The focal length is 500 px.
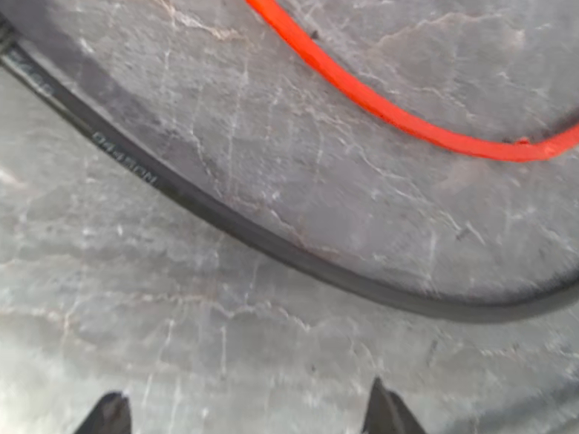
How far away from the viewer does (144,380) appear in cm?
14.5

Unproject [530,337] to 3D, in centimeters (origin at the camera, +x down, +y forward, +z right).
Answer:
(3.9, 20.2, 8.8)

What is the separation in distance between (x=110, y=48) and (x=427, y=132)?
0.101 metres

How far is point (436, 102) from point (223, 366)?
4.09 inches

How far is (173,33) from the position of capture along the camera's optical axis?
0.426 ft

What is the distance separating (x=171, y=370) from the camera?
148mm

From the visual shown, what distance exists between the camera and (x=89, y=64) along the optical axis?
12.3 cm

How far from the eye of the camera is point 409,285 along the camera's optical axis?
0.176 meters

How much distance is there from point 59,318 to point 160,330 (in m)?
0.028

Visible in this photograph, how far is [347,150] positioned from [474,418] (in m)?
0.105

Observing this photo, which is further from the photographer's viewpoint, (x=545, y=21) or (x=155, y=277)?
(x=545, y=21)

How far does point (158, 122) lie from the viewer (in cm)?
13.3

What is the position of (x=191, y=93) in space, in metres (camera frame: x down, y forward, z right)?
(-0.033, 0.135, -0.028)

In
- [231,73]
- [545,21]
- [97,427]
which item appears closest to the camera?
[97,427]

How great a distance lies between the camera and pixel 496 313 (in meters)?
0.187

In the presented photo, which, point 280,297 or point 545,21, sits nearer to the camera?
point 280,297

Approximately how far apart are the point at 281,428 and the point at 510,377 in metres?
0.090

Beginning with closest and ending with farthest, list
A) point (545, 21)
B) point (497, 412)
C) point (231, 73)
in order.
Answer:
point (231, 73)
point (545, 21)
point (497, 412)

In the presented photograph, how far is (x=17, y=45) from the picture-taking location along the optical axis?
0.104 m

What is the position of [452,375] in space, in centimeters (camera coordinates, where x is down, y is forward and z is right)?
(4.9, 19.0, 5.5)

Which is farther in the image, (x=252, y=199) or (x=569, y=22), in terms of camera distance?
(x=569, y=22)

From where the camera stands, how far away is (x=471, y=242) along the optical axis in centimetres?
18.3
